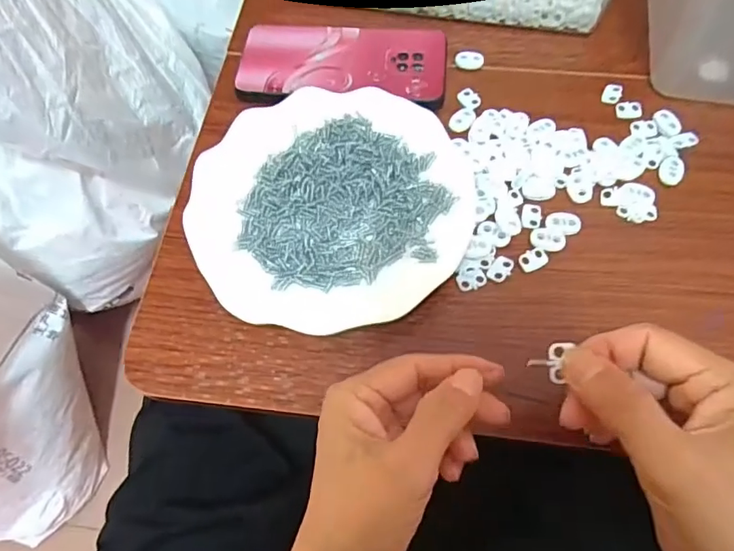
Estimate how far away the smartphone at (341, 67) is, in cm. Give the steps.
Edge pixels: (241, 57), (445, 70)
Real size across the view ≈ 16.6 cm
Apparent size = √((445 - 241)² + (70 - 57)²) = 204 px
Focal length ≈ 510 px
Distance from the camera = focal length × real size / apparent size = 510 × 16.6 / 204 = 41.5 cm
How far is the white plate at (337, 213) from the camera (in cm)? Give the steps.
Edge pixels: (182, 214), (475, 214)
Real size across the view ≈ 20.1 cm
Apparent size = 475 - 182 = 293 px
Distance from the camera = focal length × real size / apparent size = 510 × 20.1 / 293 = 35.0 cm
